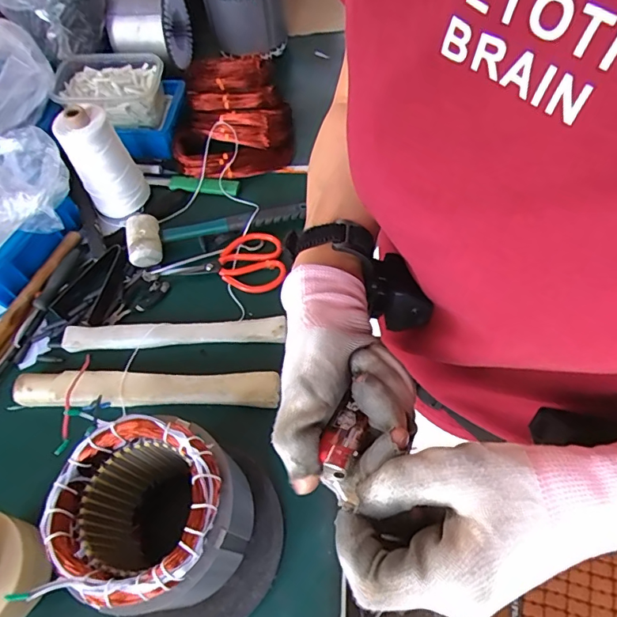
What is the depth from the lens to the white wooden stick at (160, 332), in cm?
63.7
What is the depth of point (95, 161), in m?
0.681
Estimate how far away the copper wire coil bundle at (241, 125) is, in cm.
86.3
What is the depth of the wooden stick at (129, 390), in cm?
59.0
